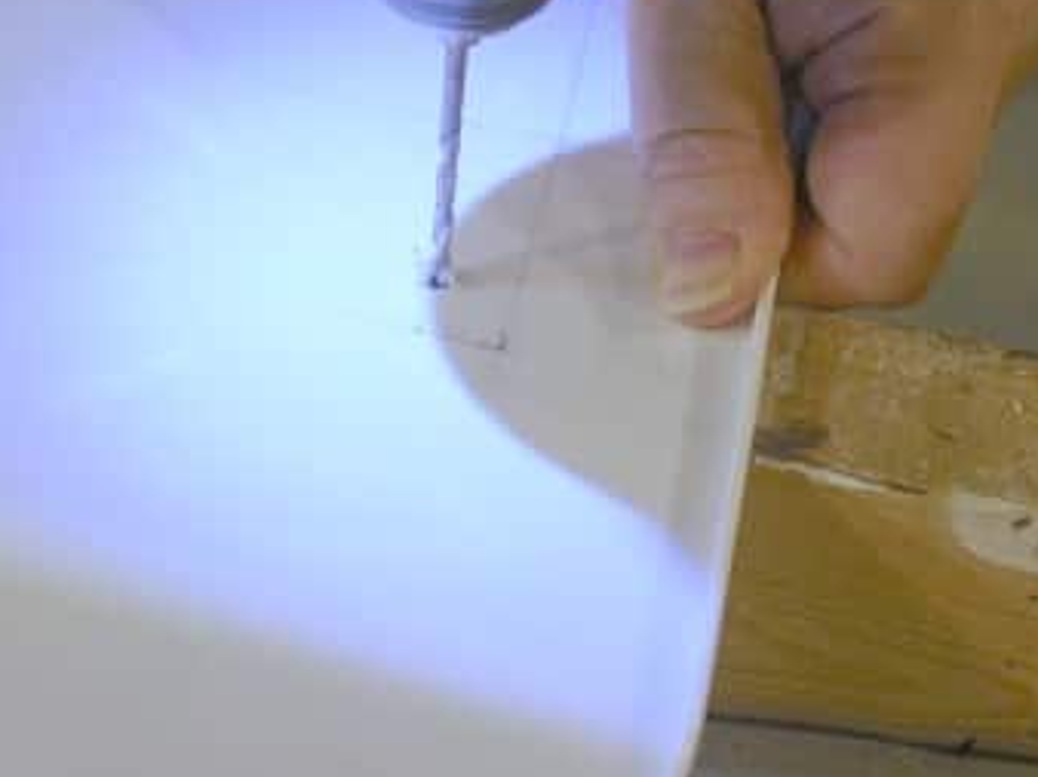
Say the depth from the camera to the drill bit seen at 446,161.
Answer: 54.7 centimeters
